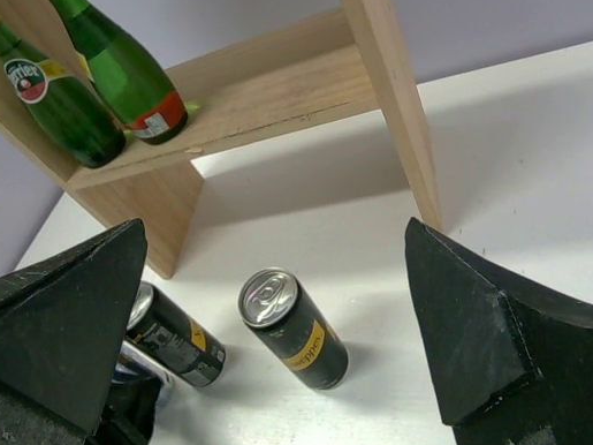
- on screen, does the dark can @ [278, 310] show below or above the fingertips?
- Below.
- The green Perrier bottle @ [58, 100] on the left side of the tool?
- Yes
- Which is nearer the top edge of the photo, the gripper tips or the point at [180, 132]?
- The point at [180, 132].
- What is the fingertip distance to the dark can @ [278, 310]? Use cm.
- Roughly 23.3 cm.
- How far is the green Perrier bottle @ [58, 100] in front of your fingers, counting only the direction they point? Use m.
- Approximately 0.268 m.
